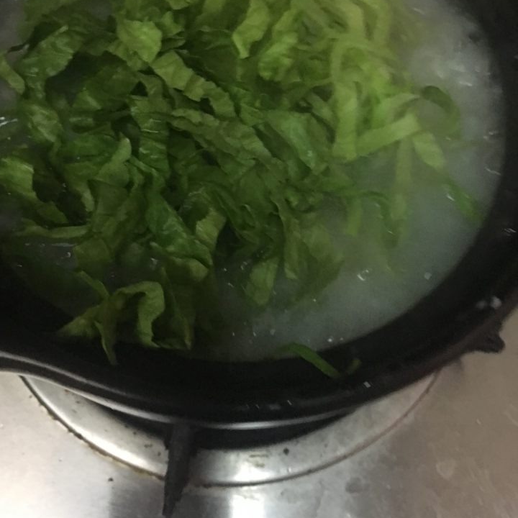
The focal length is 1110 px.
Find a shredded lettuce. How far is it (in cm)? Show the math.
Pixel: (209, 121)
Edges: (18, 201), (409, 33)
Span in the image = sqrt((409 - 18)**2 + (201 - 33)**2) = 426 px
Real span ~ 14.5 cm
Depth = focal length * real span / span in the image = 1110 * 14.5 / 426 = 37.8 cm
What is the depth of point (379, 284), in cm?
38.2
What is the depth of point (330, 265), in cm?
36.5
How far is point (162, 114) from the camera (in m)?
0.37
